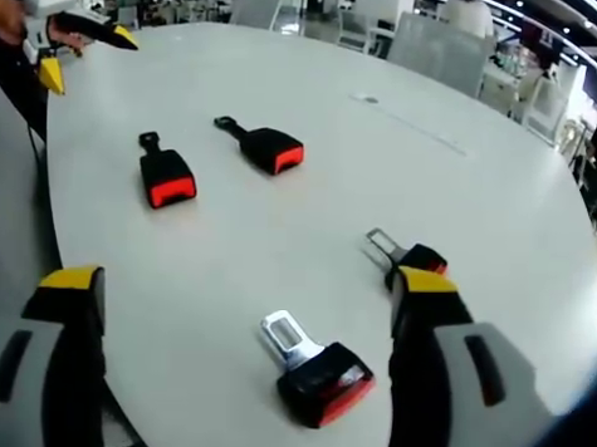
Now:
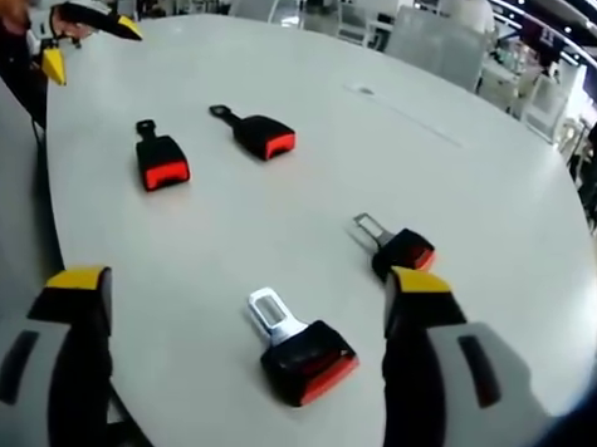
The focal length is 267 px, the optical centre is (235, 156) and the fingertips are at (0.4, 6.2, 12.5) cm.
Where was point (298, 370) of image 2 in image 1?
[316, 393]
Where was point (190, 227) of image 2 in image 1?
[198, 246]
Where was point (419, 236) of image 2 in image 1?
[431, 251]
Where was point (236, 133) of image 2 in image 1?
[243, 146]
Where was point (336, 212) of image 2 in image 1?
[346, 228]
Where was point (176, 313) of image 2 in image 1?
[186, 335]
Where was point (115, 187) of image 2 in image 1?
[119, 203]
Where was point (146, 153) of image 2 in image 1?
[150, 168]
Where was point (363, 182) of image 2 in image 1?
[373, 195]
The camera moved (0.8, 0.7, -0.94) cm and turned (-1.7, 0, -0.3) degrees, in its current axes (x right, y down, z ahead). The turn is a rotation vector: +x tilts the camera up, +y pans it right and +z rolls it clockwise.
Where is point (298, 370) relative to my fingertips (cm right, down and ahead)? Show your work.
In image 1: (316, 393)
Lens distortion: too large to triangulate
Estimated depth ≈ 10.9 cm
Right of the camera ≈ 3.4 cm
Down from the camera ≈ 11.8 cm
From the fingertips = (right, down, depth) − fingertips = (3.4, 11.8, 10.9) − (0.4, 6.2, 12.5) = (3.0, 5.6, -1.6) cm
If I closed now, would that point be between the fingertips? no
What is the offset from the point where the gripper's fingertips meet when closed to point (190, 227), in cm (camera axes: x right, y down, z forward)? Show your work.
In image 1: (198, 246)
Lens distortion: too large to triangulate
Estimated depth ≈ 23.0 cm
Right of the camera ≈ -4.1 cm
Down from the camera ≈ 6.4 cm
From the fingertips = (right, down, depth) − fingertips = (-4.1, 6.4, 23.0) − (0.4, 6.2, 12.5) = (-4.5, 0.2, 10.5) cm
If I closed now, would that point be between the fingertips? no
